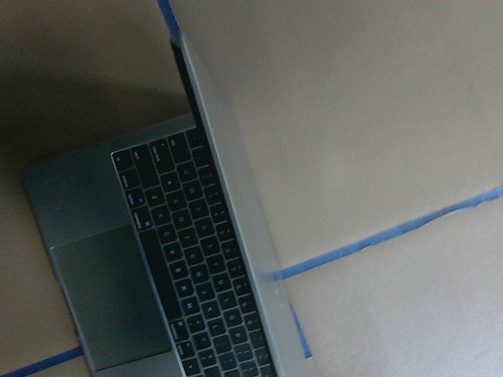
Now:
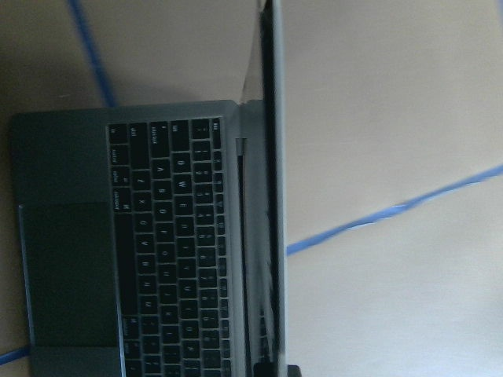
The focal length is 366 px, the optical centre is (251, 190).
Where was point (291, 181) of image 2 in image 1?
[381, 166]
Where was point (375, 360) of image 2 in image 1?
[470, 349]
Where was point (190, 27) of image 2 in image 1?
[276, 16]
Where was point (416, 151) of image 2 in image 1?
out of view
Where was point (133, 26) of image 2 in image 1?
[221, 19]
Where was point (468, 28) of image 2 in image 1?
out of view
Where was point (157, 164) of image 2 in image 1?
moved
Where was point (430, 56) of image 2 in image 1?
out of view
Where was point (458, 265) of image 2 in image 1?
out of view
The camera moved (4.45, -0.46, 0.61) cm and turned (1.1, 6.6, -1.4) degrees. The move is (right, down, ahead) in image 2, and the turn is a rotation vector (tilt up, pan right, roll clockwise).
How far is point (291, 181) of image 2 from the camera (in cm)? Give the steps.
Match in image 1: (381, 166)
Lens distortion: small
Without the rotation = (381, 166) rotated by (-1.1, -6.6, 1.4) degrees = (336, 176)
Shift in x = 336 - 291 = 45 px
Pixels from centre = 336 - 251 = 85 px
Depth = (focal length × move right - pixels from centre × move ahead) / shift = (366 × 4.45 - 85 × 0.61) / 45 = (1628.7 - 51.85) / 45 = 1576.85 / 45 = 35.0 cm
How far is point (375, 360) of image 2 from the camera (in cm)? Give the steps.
Match in image 1: (470, 349)
Lens distortion: small
Without the rotation = (470, 349) rotated by (-1.1, -6.6, 1.4) degrees = (414, 352)
Shift in x = 414 - 375 = 39 px
Pixels from centre = 414 - 251 = 163 px
Depth = (focal length × move right - pixels from centre × move ahead) / shift = (366 × 4.45 - 163 × 0.61) / 39 = (1628.7 - 99.43) / 39 = 1529.27 / 39 = 39.2 cm
